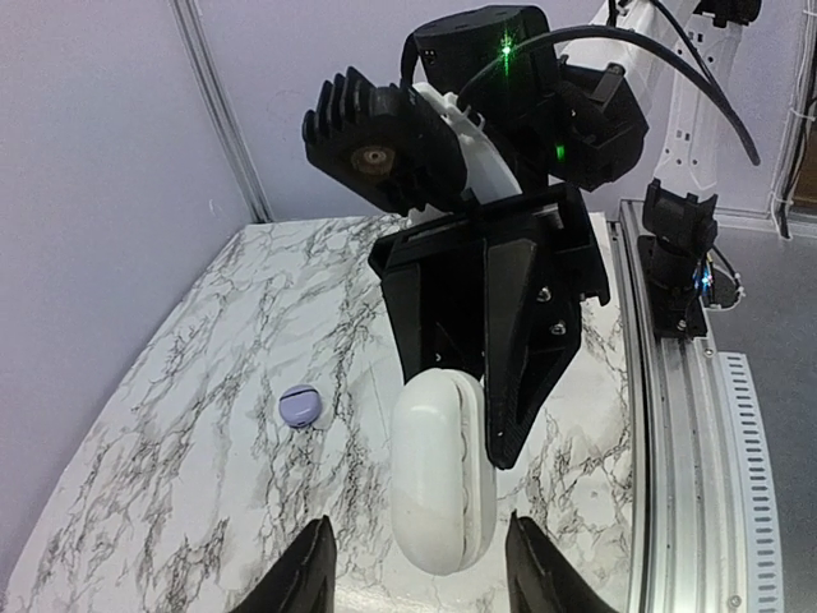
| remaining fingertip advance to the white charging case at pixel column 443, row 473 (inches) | 1.2 |
